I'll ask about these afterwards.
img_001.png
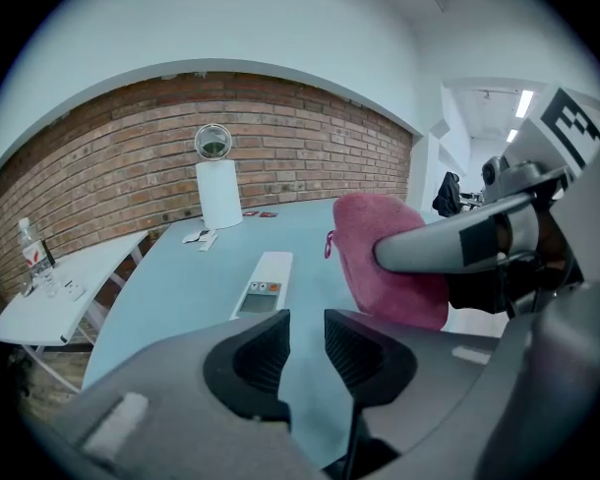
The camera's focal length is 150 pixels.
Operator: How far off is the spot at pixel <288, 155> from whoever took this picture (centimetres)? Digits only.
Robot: 71.8
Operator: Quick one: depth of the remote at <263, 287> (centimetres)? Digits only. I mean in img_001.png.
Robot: 18.8
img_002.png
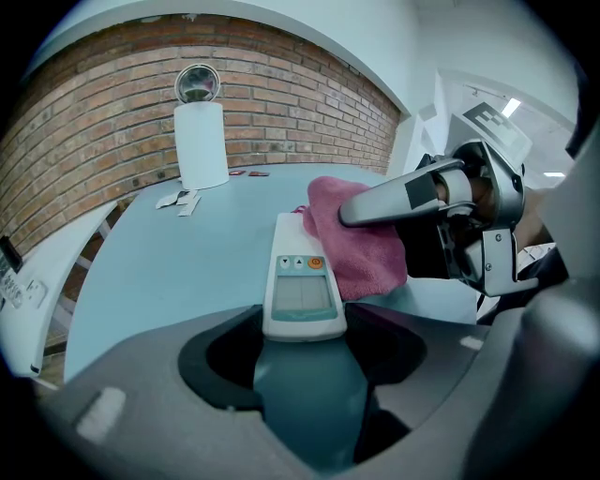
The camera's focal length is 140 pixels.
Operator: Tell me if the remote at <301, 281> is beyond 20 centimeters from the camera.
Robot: No
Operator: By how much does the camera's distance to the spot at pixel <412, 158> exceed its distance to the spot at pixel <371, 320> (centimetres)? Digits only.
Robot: 125.0
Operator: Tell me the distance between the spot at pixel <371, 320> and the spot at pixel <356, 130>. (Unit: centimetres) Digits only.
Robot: 118.6
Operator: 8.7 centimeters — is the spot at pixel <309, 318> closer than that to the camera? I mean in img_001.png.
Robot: No
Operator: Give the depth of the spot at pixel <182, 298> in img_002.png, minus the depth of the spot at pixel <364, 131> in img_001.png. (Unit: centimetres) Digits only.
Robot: -78.1
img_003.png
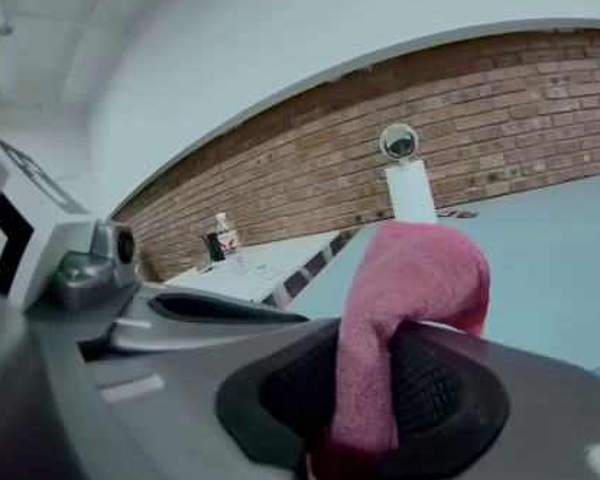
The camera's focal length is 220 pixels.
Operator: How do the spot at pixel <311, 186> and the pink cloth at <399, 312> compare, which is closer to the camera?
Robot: pink cloth at <399, 312>
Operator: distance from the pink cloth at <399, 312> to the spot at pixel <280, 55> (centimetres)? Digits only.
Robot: 108.8
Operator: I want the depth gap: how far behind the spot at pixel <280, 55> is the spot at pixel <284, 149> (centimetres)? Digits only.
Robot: 27.1
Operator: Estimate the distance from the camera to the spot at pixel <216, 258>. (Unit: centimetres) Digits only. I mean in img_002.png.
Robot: 14.0
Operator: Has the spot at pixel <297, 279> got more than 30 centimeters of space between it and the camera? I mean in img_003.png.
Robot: Yes
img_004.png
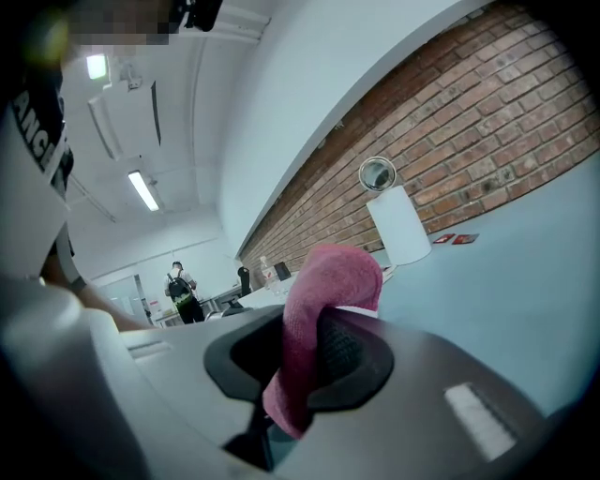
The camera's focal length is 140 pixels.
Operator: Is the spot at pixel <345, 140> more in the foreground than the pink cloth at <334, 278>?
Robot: No
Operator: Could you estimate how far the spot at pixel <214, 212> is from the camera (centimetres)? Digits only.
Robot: 354.2
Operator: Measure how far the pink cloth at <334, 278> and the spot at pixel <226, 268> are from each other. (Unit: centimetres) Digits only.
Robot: 365.8
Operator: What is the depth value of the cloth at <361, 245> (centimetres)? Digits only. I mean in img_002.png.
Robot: 11.0
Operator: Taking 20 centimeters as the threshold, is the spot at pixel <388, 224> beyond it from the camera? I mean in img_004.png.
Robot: Yes
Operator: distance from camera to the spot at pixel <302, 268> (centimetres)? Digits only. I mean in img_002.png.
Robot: 12.1
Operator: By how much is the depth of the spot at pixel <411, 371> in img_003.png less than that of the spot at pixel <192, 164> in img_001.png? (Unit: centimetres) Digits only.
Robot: 45.4
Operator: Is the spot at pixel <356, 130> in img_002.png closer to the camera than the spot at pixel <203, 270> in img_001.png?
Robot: No
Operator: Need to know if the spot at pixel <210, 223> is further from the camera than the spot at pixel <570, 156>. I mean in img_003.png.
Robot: Yes
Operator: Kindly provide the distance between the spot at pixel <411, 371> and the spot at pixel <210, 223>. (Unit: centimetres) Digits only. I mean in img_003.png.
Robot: 159.6
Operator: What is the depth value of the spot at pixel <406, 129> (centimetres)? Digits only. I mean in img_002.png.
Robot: 110.3
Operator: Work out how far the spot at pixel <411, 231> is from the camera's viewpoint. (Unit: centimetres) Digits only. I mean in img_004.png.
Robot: 34.1
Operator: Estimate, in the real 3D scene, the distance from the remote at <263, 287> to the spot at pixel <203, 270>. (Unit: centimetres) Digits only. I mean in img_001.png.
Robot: 15.1
